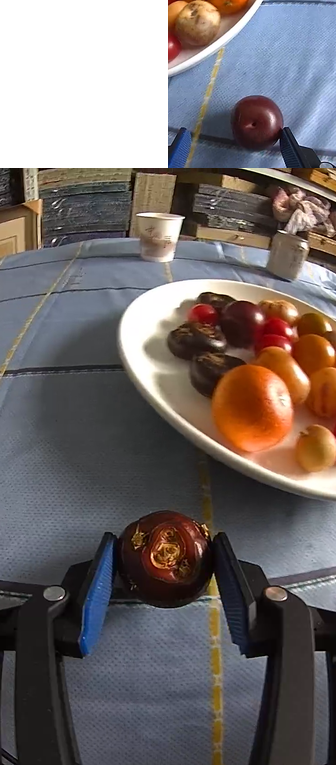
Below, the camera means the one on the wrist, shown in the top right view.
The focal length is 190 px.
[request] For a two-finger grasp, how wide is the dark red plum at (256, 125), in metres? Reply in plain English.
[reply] The breadth of the dark red plum at (256, 125) is about 0.035m.
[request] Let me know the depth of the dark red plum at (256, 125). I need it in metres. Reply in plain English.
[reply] The distance between the lens and the dark red plum at (256, 125) is 0.116m.
